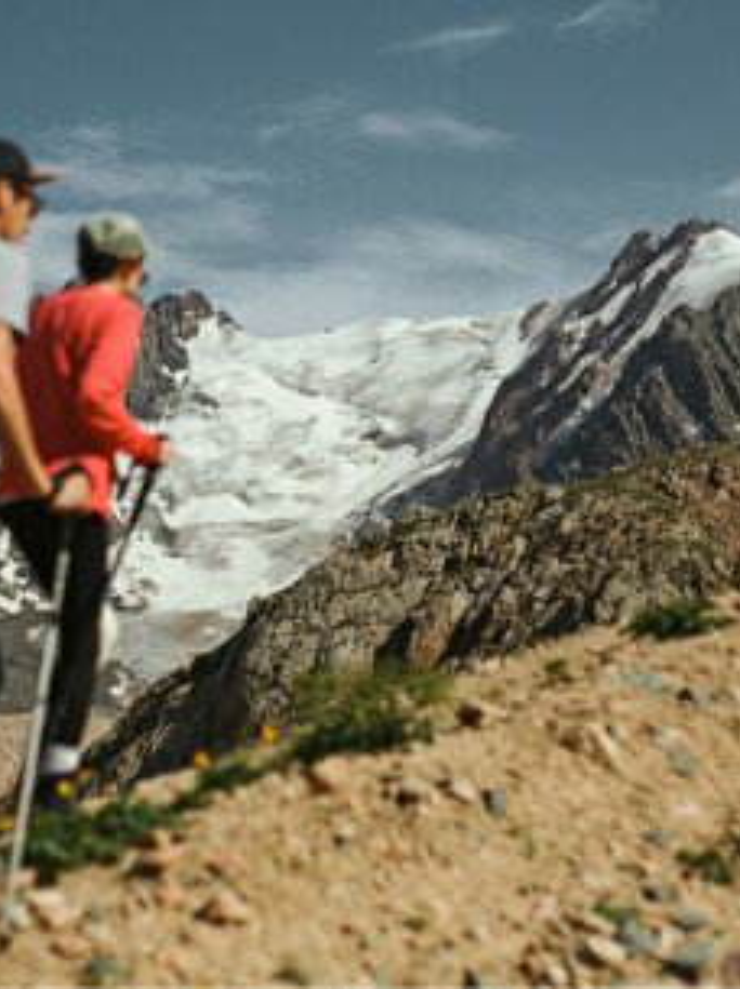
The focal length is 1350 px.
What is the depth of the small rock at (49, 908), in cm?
665.6
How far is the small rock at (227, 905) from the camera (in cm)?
683.6
